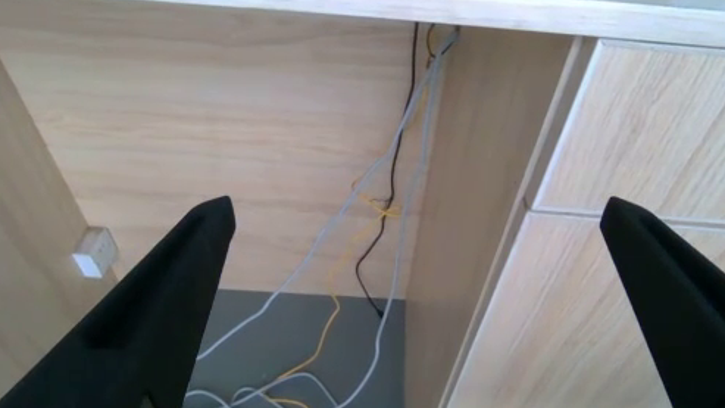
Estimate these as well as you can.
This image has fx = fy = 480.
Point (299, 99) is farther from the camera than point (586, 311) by 47.2 cm.
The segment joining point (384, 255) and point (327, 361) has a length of 27.9 cm.
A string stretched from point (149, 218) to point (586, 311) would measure 97.6 cm.
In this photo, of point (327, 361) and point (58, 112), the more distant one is point (327, 361).
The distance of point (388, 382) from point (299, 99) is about 64.9 cm.
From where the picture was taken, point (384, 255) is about 114.2 cm away.
